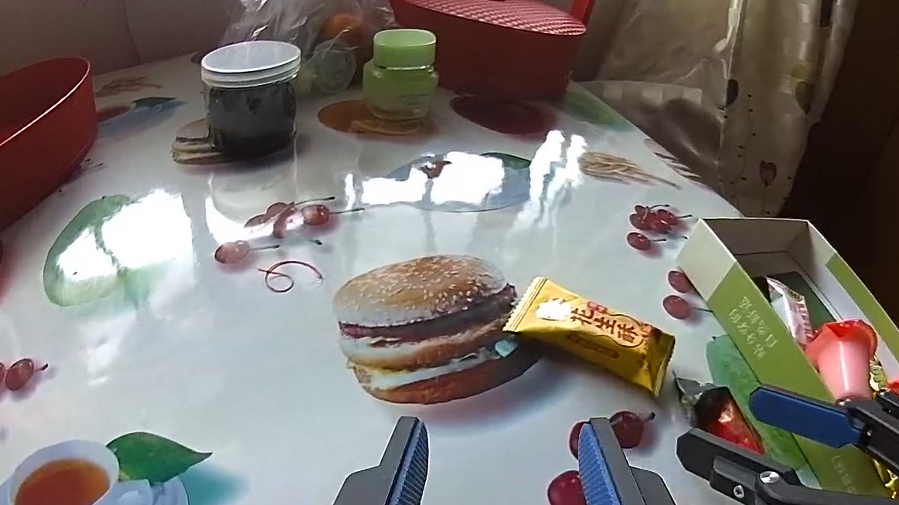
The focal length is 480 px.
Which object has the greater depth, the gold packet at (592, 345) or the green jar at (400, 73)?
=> the green jar
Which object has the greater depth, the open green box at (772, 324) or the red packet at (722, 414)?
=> the open green box
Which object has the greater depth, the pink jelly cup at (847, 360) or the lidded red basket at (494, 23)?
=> the lidded red basket
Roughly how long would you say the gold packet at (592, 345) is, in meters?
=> around 0.078 meters
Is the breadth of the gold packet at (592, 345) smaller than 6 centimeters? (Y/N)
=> Y
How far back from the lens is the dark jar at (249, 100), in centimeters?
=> around 25.5 centimeters
